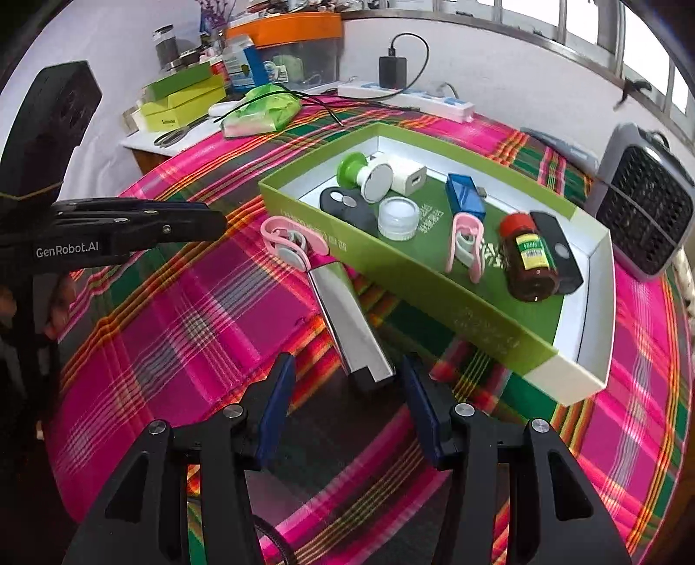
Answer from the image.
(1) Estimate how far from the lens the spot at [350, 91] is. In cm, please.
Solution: 39.9 cm
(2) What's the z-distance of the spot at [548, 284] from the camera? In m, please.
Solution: 0.122 m
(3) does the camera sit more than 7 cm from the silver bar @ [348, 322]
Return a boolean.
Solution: true
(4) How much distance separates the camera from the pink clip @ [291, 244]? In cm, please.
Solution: 15.3 cm
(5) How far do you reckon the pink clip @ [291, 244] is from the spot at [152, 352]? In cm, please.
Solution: 11.4 cm
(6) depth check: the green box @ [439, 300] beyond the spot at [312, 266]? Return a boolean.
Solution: false
